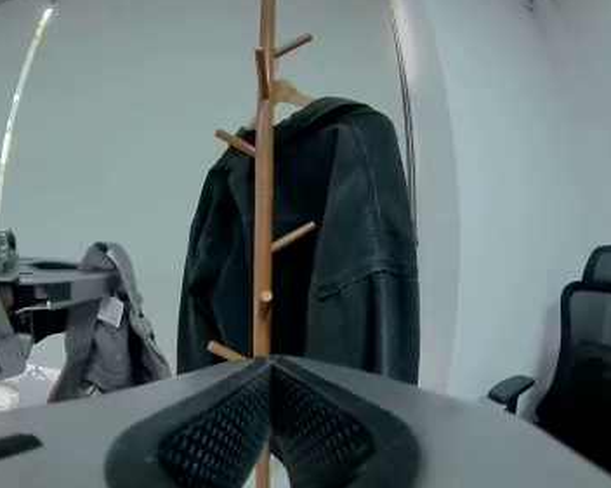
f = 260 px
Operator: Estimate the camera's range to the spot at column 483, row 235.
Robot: 879 mm.
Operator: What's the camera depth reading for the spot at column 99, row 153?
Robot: 784 mm.
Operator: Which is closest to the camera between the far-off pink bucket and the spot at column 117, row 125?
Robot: I can't see the far-off pink bucket here.
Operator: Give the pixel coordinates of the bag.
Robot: column 108, row 334
